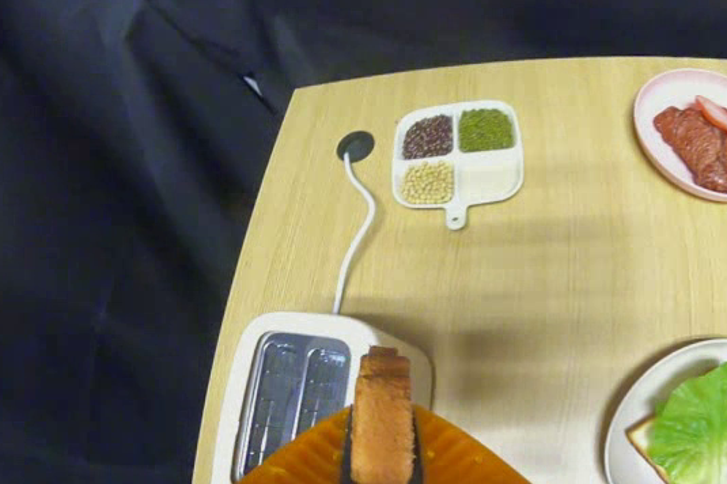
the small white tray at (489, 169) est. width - 16 cm
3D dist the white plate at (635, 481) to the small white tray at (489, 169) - 41 cm
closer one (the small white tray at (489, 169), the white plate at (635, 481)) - the white plate
